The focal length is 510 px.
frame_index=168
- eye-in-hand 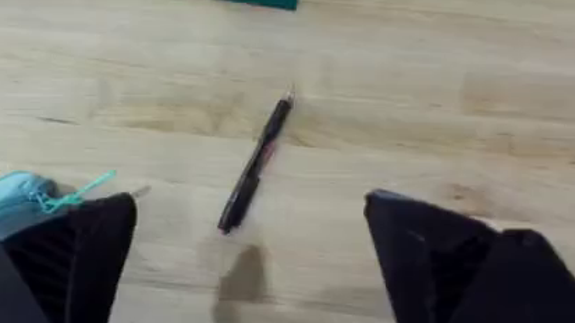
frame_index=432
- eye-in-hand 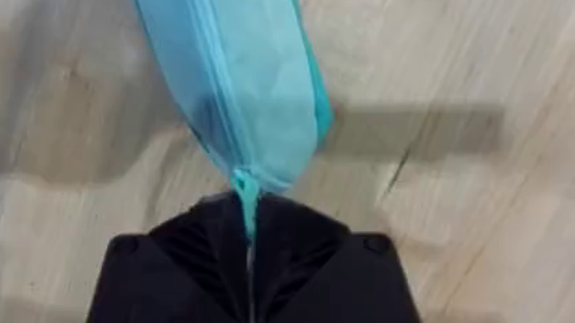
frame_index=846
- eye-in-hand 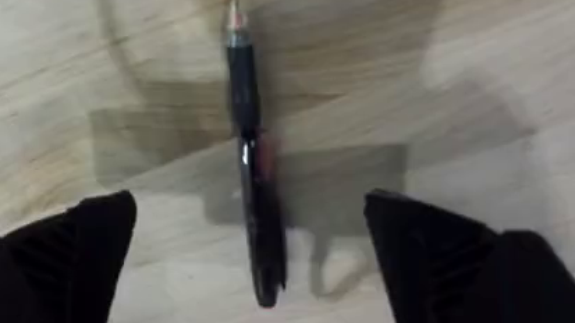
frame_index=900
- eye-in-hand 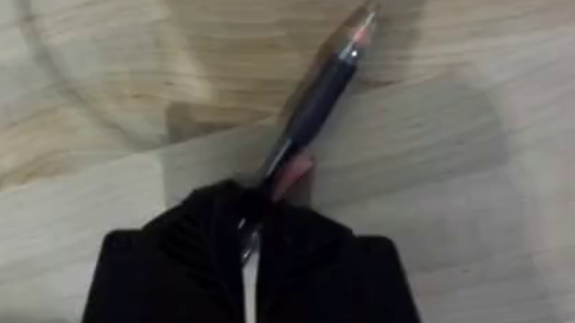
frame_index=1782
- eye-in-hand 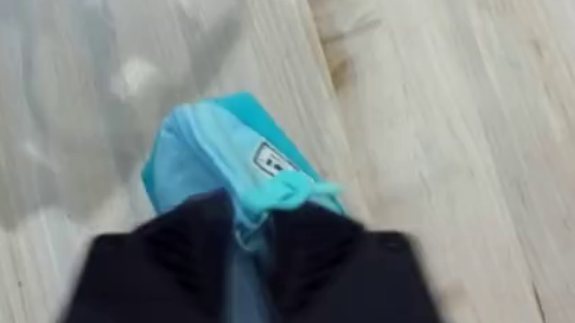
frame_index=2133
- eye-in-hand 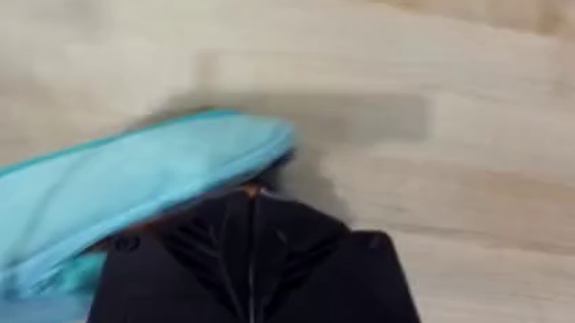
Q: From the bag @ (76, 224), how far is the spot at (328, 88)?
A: Roughly 17.3 cm.
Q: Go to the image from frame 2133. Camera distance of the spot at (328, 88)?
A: Roughly 32.0 cm.
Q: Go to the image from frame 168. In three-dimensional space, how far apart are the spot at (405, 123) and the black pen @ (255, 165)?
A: Roughly 13.8 cm.
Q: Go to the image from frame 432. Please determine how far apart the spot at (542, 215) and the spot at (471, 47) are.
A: Roughly 10.8 cm.
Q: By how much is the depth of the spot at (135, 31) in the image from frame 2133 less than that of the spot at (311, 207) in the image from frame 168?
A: 13.5 cm.
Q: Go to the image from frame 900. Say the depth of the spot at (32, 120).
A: Roughly 18.5 cm.
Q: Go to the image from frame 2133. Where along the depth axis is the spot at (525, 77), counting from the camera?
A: Roughly 33.9 cm.
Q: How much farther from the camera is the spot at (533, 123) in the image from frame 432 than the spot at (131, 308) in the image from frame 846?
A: 4.2 cm.
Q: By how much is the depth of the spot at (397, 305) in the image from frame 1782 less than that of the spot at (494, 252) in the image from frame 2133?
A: 20.7 cm.
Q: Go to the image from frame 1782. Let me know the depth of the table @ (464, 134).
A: Roughly 36.1 cm.
